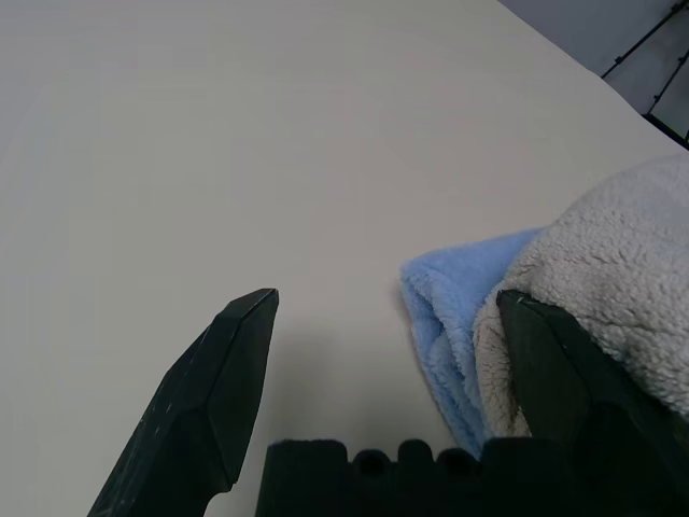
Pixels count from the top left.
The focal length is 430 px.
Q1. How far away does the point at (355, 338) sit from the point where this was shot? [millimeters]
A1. 213 millimeters.

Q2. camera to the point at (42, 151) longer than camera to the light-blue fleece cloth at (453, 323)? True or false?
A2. True.

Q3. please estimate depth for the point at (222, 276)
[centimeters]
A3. 22.6 centimeters.

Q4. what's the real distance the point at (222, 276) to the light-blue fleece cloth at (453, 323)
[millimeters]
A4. 122 millimeters.

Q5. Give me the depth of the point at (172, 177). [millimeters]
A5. 268 millimeters.

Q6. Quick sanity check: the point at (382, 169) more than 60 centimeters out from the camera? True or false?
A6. False.

